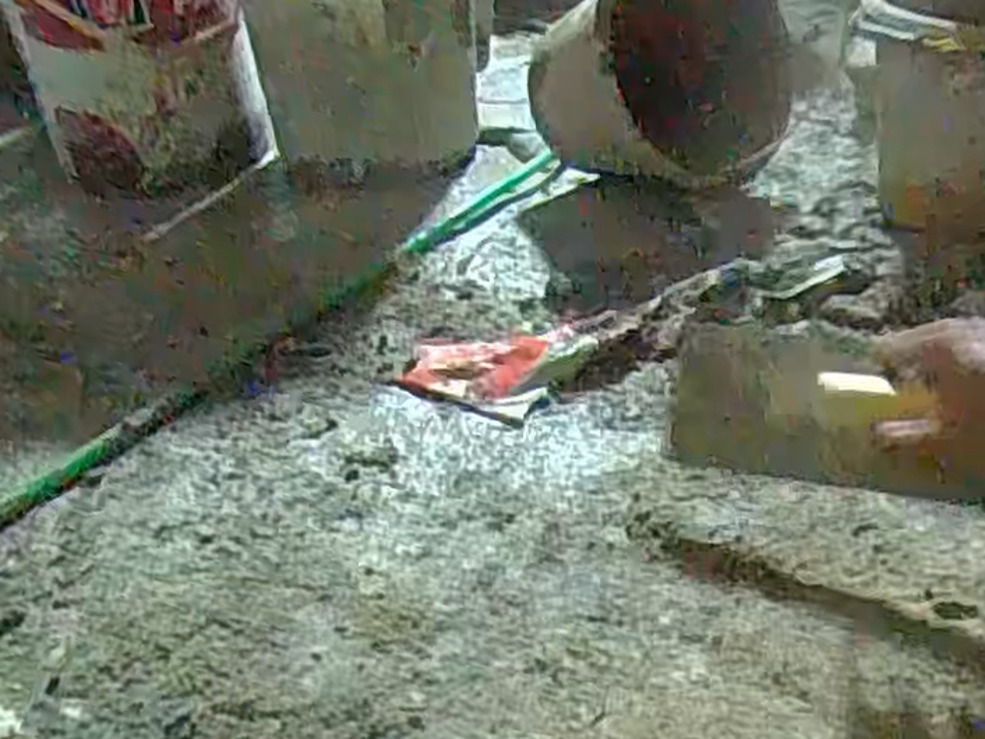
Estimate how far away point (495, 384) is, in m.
0.891
